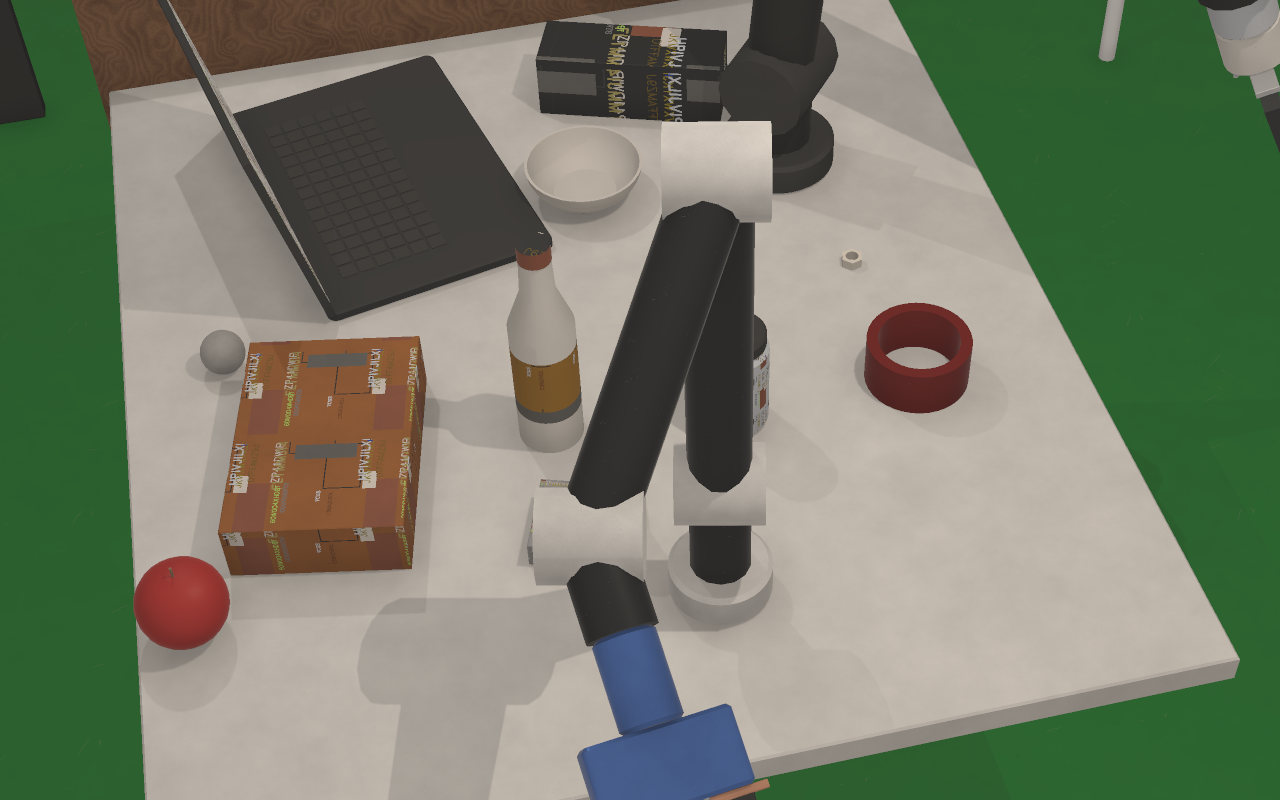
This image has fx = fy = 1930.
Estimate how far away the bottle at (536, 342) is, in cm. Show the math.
Real size ≈ 5.8 cm
Edge pixels: (509, 345), (576, 339)
Apparent size = sqrt((576 - 509)^2 + (345 - 339)^2) = 67 px
Depth = focal length * real size / apparent size = 1930 * 5.8 / 67 = 167.1 cm
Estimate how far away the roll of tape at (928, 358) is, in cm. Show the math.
Real size ≈ 9.6 cm
Edge pixels: (865, 353), (970, 362)
Apparent size = sqrt((970 - 865)^2 + (362 - 353)^2) = 105 px
Depth = focal length * real size / apparent size = 1930 * 9.6 / 105 = 176.5 cm
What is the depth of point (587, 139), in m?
2.04
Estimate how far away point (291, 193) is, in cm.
201.7
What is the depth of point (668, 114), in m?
2.09
